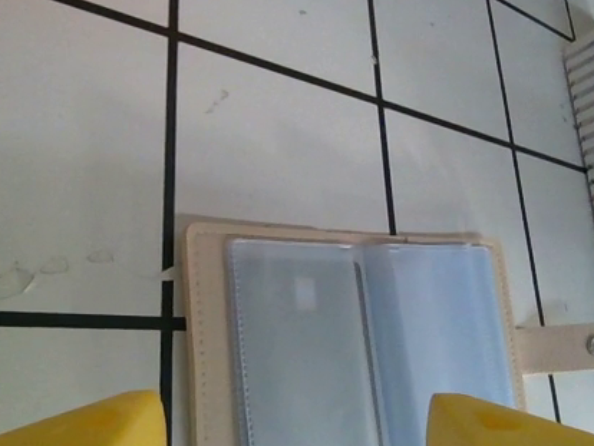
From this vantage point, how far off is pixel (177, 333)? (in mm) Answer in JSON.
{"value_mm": 170}
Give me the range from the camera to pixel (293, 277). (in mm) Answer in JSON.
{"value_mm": 192}
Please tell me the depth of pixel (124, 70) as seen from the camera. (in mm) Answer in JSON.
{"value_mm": 181}
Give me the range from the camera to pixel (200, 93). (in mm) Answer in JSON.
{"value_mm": 196}
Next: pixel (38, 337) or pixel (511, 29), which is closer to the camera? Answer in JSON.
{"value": "pixel (38, 337)"}
